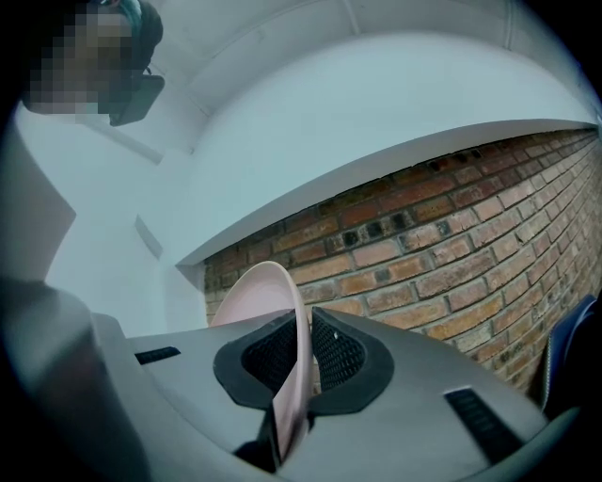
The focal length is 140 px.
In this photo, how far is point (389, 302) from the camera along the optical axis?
292 mm

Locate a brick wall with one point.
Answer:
[452, 246]

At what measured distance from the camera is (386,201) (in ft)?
1.14

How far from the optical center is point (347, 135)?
0.27 meters

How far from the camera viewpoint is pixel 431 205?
0.29 metres

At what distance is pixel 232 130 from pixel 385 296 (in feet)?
3.00

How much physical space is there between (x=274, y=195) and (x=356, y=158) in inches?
7.64

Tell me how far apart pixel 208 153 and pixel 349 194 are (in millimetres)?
785

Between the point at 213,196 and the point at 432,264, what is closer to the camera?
the point at 432,264

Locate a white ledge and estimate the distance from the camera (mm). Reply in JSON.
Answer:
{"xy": [376, 159], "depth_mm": 256}

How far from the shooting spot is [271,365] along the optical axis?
69mm

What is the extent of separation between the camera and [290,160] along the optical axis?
32.2 centimetres

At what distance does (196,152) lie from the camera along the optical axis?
80.0cm

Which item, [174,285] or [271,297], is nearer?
[271,297]

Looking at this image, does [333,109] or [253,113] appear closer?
[333,109]

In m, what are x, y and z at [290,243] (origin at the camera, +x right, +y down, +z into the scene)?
(-0.047, 0.010, 0.452)

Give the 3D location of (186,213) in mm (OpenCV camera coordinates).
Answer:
(-556, -127, 553)

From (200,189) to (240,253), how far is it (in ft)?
1.14

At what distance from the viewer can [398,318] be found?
273 millimetres
